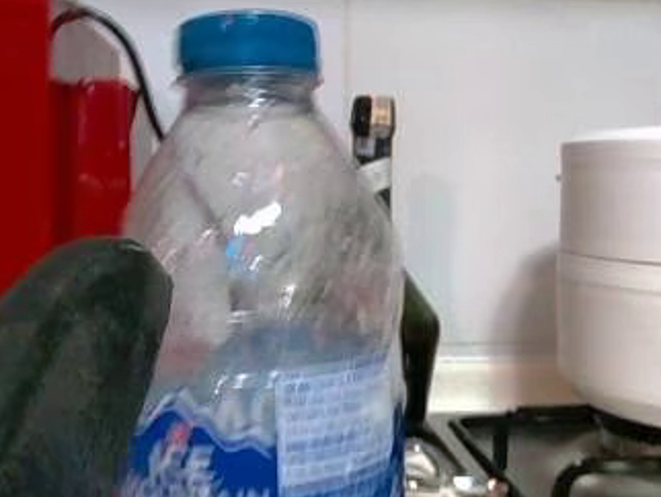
The true length of the blue cap, not its pixel size, is 2.8 cm.
The blue cap is roughly 1.2 cm across.
Seen from the camera, the blue cap lies at a depth of 16.9 cm.
